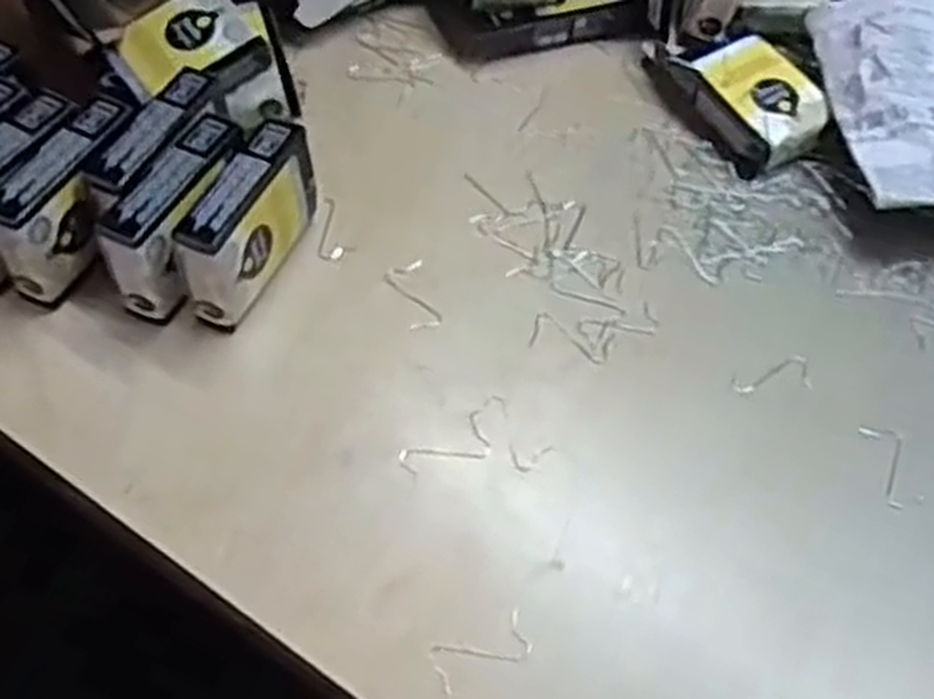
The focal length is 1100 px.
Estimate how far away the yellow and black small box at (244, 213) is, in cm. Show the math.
Edges: (308, 140), (188, 300)
Real size ≈ 8.3 cm
Size in the image = sqrt((308 - 188)^2 + (300 - 140)^2) = 200 px
Distance from the camera = focal length * real size / size in the image = 1100 * 8.3 / 200 = 45.6 cm
